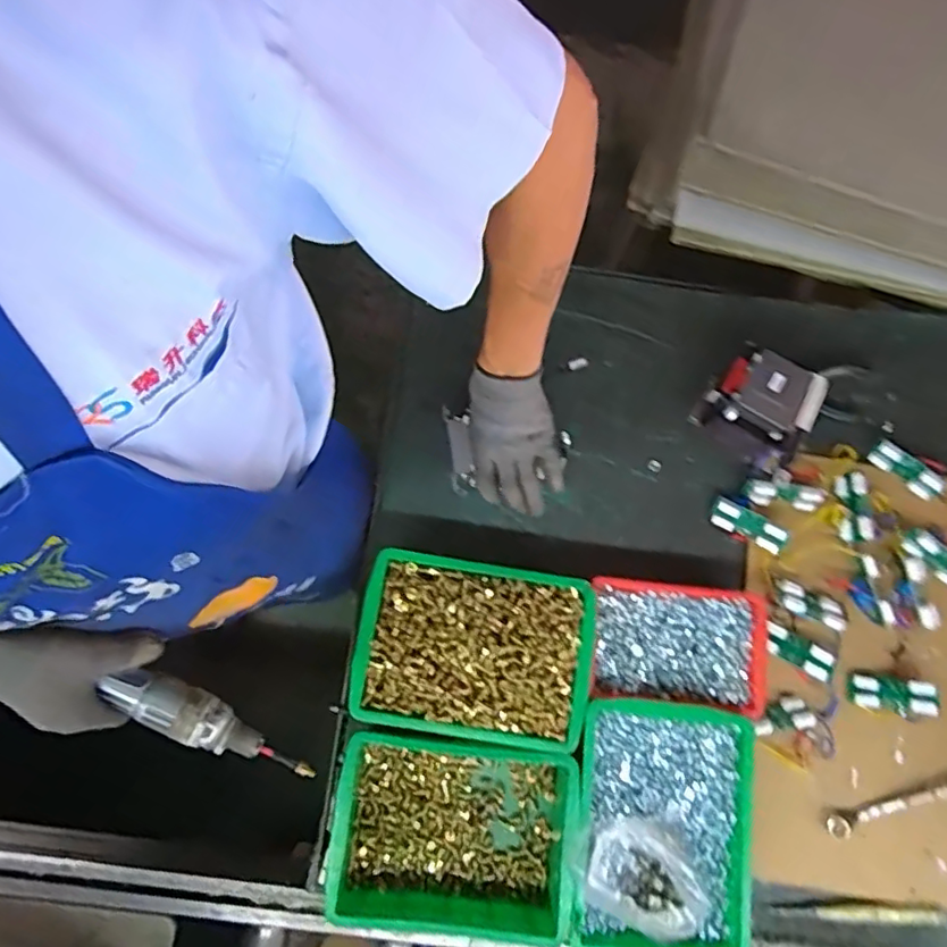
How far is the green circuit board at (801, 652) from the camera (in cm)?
73.3
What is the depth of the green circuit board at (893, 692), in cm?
72.4
